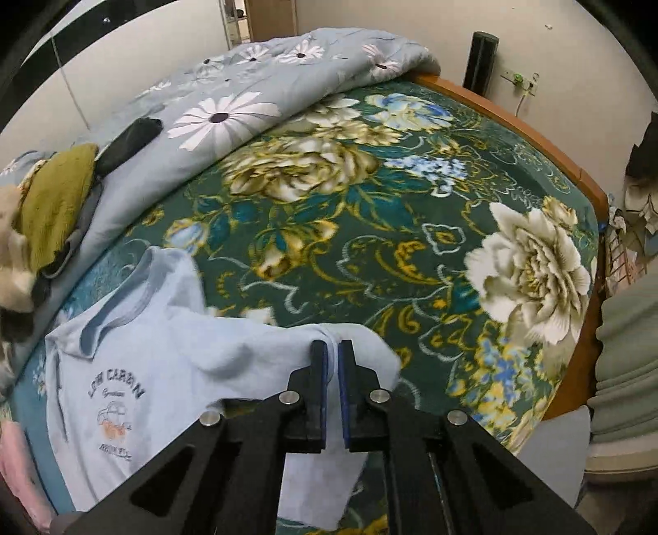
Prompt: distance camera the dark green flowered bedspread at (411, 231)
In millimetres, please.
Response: 271

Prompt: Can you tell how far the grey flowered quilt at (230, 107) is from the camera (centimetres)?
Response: 36

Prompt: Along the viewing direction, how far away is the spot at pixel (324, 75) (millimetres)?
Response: 392

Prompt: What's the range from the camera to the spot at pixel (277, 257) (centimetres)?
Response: 26

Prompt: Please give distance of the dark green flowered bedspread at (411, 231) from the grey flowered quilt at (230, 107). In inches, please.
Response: 15

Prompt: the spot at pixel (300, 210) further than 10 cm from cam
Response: Yes.

